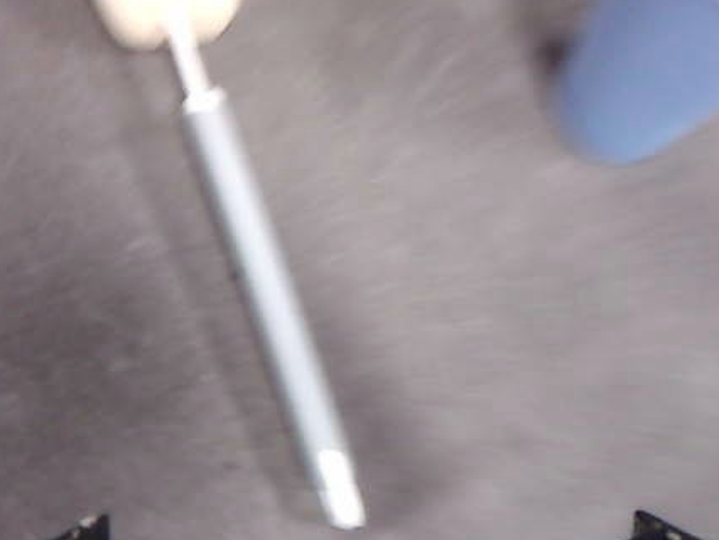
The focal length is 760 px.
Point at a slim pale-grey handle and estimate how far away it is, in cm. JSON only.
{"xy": [232, 189], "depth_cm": 28.0}
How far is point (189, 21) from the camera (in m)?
0.28
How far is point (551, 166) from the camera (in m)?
0.33
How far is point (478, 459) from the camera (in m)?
0.28
